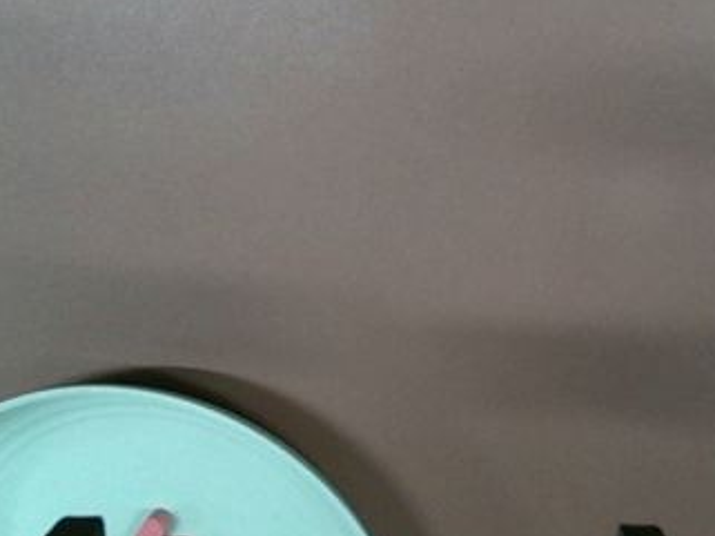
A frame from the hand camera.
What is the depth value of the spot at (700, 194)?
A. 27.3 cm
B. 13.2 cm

A. 27.3 cm

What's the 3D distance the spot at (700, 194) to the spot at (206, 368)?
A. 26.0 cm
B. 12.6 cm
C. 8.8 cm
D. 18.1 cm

D. 18.1 cm

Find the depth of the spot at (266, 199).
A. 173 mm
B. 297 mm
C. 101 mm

B. 297 mm

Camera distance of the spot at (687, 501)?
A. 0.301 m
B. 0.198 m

A. 0.301 m

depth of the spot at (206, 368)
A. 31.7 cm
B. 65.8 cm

A. 31.7 cm

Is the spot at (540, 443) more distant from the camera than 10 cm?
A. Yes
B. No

A. Yes

